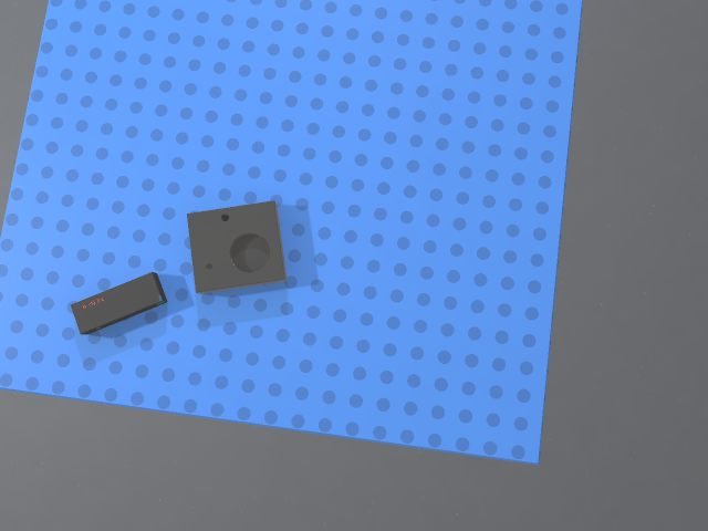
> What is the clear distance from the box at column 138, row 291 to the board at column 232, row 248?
32 millimeters
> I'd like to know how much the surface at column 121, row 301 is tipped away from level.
0 degrees
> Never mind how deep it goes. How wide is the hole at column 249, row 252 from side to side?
38 millimeters
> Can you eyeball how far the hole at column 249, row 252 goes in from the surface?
7 millimeters
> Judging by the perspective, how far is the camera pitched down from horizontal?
83 degrees
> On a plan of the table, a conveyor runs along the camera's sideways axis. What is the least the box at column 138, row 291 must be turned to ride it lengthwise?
22 degrees
